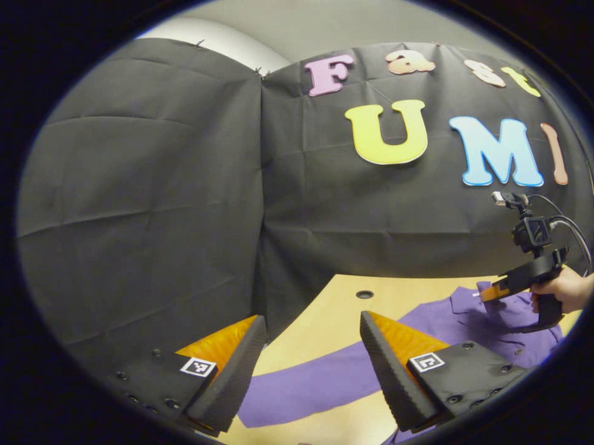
Operator: Range to the surface at (166, 279) (cm)? No need to be exact.
Robot: 61 cm
Operator: Range to the surface at (184, 283) (cm)? No need to be exact.
Robot: 67 cm
Operator: Range to the surface at (387, 153) (cm)? No need to be exact.
Robot: 74 cm
Operator: Range to the surface at (362, 169) (cm)? No need to be exact.
Robot: 80 cm
Operator: Range to the surface at (287, 366) (cm)? No need to be exact.
Robot: 28 cm
